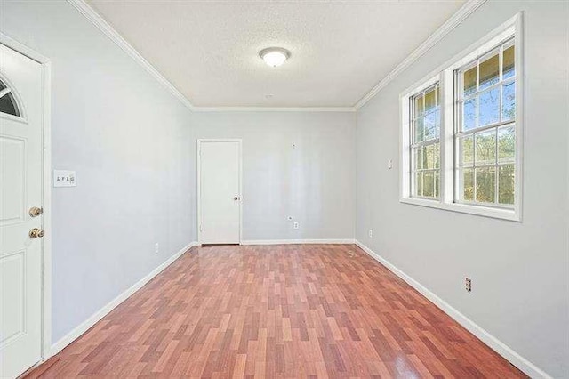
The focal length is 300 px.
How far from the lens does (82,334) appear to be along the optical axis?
2.35 metres

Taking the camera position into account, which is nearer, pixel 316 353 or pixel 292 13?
pixel 316 353

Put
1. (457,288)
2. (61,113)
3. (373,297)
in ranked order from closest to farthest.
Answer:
(61,113) → (457,288) → (373,297)

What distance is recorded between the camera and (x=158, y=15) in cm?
253

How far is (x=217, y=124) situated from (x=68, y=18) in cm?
346

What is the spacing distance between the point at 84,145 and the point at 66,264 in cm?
94

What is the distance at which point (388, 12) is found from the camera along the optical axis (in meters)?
2.53

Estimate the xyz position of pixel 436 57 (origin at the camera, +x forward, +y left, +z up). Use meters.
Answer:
(2.91, -1.49, 1.29)

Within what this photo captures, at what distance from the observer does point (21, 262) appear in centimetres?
183

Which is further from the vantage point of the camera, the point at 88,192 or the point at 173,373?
the point at 88,192

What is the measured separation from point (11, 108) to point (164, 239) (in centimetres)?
273

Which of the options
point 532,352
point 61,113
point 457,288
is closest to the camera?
point 532,352

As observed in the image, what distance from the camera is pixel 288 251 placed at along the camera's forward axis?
519 centimetres

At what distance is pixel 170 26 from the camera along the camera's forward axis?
2.71 m

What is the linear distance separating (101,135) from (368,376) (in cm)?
284

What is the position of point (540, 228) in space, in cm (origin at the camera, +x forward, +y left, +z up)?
(176, -151, -23)

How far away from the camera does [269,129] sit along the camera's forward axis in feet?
18.8

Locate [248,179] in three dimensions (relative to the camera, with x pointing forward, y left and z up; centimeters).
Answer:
(572, 69, 20)

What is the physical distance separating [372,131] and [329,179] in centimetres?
135

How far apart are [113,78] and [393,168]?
341 cm

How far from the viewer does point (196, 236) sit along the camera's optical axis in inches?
225

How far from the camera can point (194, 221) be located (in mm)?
5680

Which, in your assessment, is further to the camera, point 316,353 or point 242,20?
point 242,20
